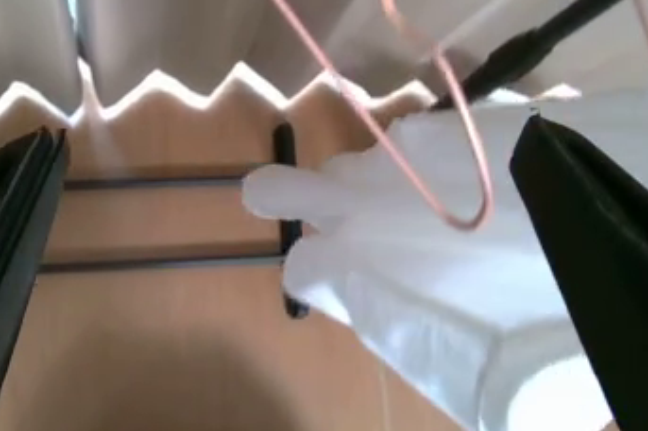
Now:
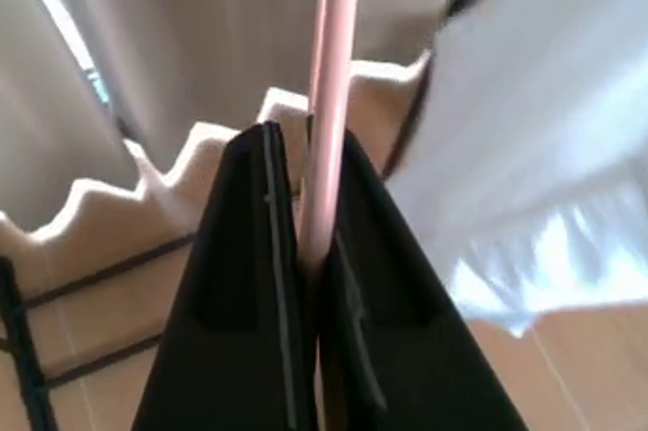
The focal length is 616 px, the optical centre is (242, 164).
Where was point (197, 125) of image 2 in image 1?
[155, 73]
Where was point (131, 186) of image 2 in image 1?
[69, 109]
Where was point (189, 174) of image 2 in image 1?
[129, 117]
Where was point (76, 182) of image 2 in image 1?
[14, 84]
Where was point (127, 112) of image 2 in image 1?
[90, 37]
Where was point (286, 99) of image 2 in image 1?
[249, 77]
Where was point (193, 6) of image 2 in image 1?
out of view
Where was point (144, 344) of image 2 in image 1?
hidden
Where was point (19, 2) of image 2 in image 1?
out of view
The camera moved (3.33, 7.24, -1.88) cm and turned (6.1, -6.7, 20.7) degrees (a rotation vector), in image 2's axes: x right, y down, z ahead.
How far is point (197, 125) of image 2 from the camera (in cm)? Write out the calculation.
Same point in image 1: (155, 73)
Lens distortion: small
Without the rotation = (155, 73) rotated by (-6.1, 6.7, -20.7) degrees = (212, 162)
Parallax in y = 162 - 125 = 37 px
Pixels from centre = 162 - 164 = -2 px
Depth = (focal length · move down - pixels from centre · move ahead) / parallax = (616 · 7.24 - (-2) · (-1.88)) / 37 = (4459.84 - 3.76) / 37 = 4456.08 / 37 = 120.4 cm
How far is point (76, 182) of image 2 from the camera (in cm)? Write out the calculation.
Same point in image 1: (14, 84)
Lens distortion: small
Without the rotation = (14, 84) rotated by (-6.1, 6.7, -20.7) degrees = (90, 220)
Parallax in y = 220 - 182 = 38 px
Pixels from centre = 220 - 164 = 56 px
Depth = (focal length · move down - pixels from centre · move ahead) / parallax = (616 · 7.24 - 56 · (-1.88)) / 38 = (4459.84 - (-105.28)) / 38 = 4565.12 / 38 = 120.1 cm
